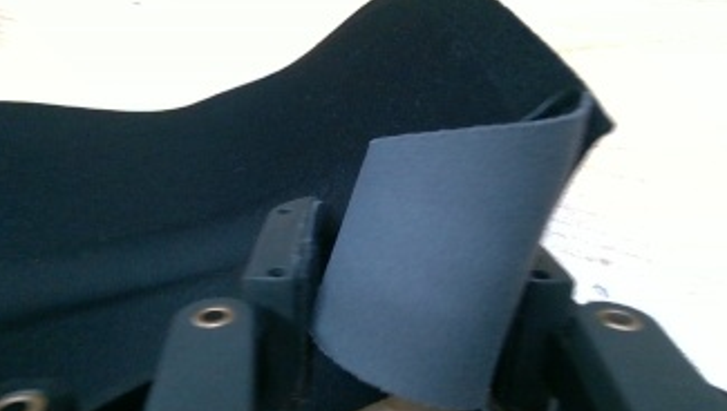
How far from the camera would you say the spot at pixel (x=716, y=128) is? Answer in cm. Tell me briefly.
Its depth is about 13.1 centimeters.

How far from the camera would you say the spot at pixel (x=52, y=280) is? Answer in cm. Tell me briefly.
Its depth is about 14.7 centimeters.

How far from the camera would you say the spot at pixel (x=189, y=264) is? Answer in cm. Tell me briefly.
Its depth is about 14.3 centimeters.

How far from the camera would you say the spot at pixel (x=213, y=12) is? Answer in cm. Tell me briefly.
Its depth is about 23.6 centimeters.

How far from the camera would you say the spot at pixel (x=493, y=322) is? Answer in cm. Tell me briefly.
Its depth is about 6.8 centimeters.

